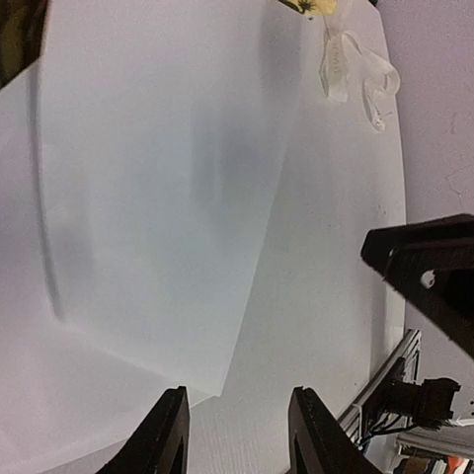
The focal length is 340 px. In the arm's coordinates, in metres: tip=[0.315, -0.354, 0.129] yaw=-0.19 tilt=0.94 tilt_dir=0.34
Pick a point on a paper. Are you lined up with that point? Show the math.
Paper: pixel (169, 99)
Going straight down, the gripper lands at: (80, 318)
Offset right in the picture ≈ 0.063 m
Offset up in the picture ≈ 0.140 m
Picture right, in the arm's axes = (cos(yaw), sin(yaw)) = (cos(-0.19), sin(-0.19)) = (0.982, -0.189)
Picture up, in the arm's axes = (-sin(yaw), cos(yaw)) = (0.189, 0.982)
Move = offset right × picture right + offset up × picture up = 0.063 × (0.982, -0.189) + 0.140 × (0.189, 0.982) = (0.088, 0.126) m
Goal = tip + move = (0.315, -0.354) + (0.088, 0.126) = (0.403, -0.228) m
Length of the move = √(0.088² + 0.126²) = 0.154 m
Lined up (within 0.02 m)? 0.154 ≥ 0.02, so no
